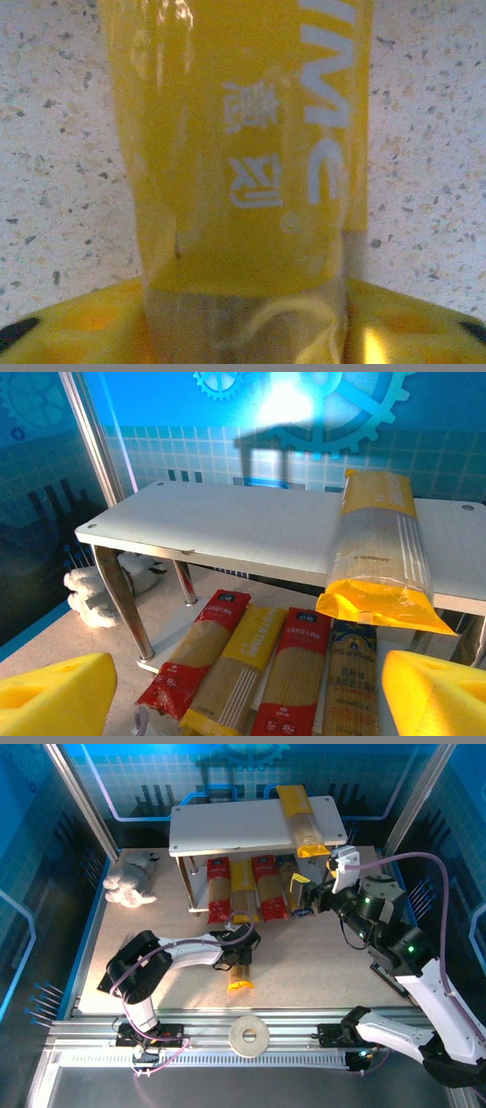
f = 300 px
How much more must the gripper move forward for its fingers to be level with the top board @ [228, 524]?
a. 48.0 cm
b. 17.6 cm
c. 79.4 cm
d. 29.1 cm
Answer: d
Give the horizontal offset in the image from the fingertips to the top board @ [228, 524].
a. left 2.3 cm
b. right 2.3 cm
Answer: a
